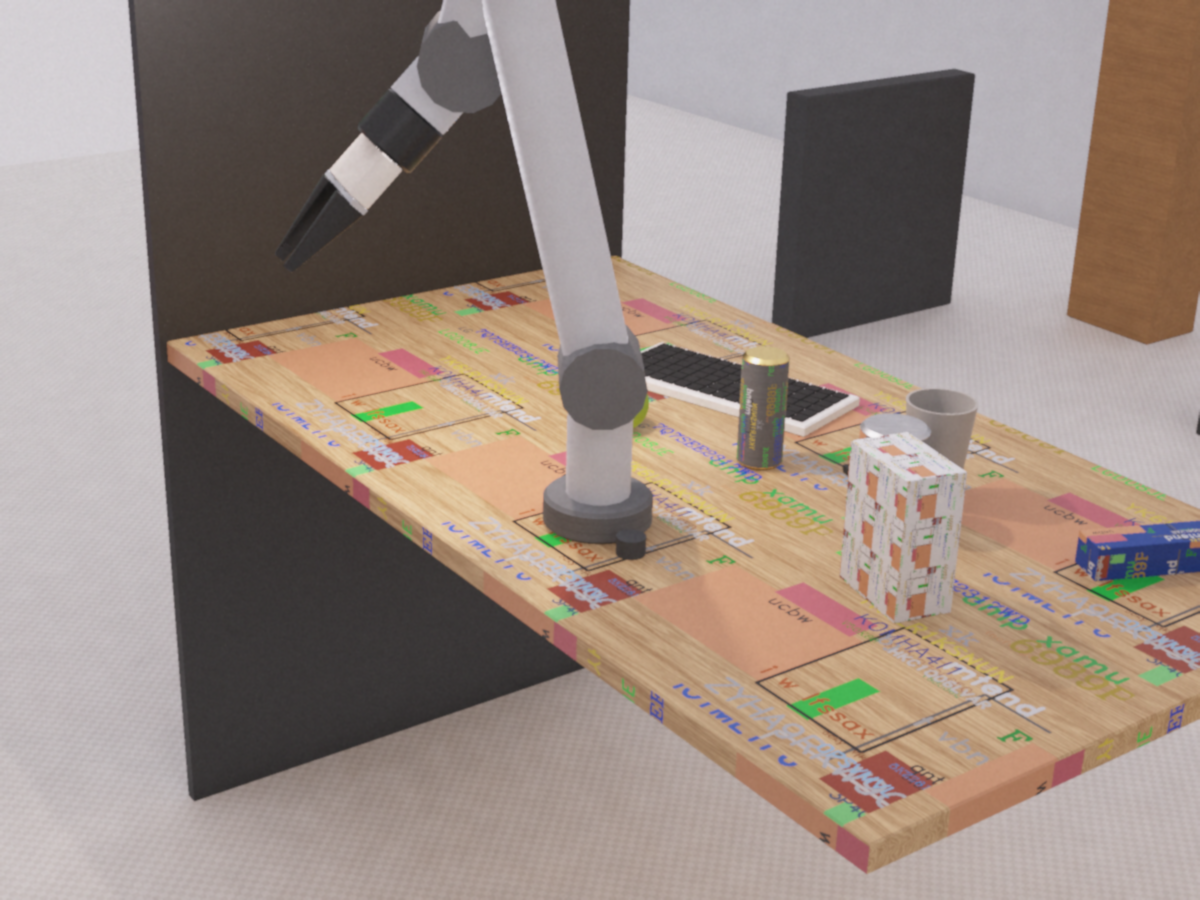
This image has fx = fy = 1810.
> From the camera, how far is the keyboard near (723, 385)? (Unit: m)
2.25 meters
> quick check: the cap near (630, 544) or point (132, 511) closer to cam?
the cap near (630, 544)
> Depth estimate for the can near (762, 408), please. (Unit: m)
2.02 meters
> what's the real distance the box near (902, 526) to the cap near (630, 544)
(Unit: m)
0.29 meters
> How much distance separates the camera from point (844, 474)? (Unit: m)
2.05 meters
